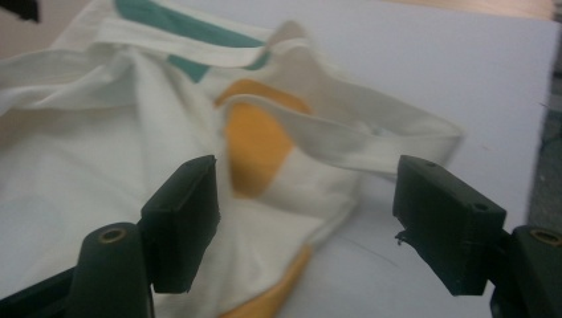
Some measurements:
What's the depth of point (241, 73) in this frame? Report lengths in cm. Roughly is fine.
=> It's 28 cm away.
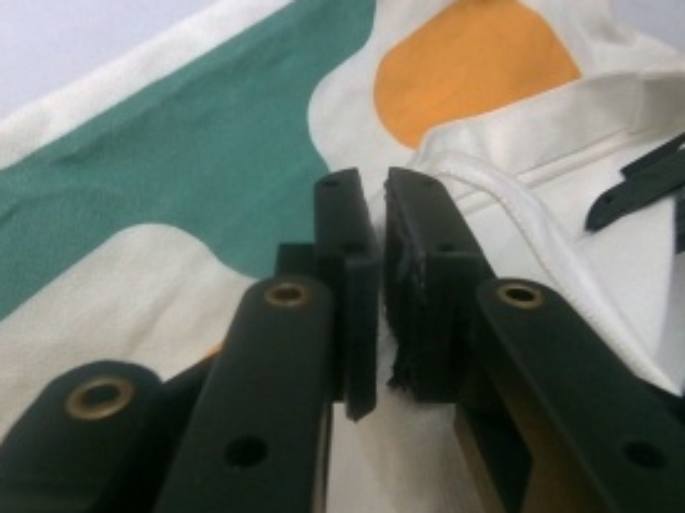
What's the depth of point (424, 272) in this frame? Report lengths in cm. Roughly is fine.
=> It's 8 cm away.
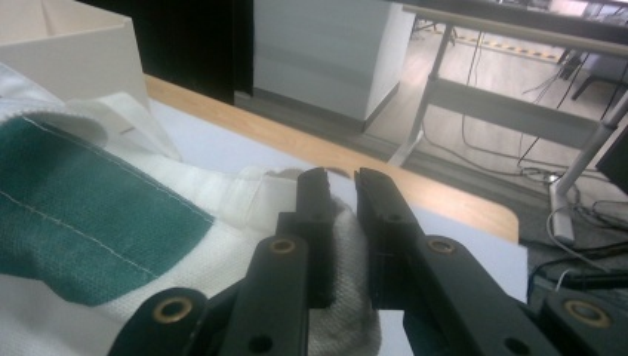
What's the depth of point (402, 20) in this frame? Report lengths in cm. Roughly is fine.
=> It's 178 cm away.
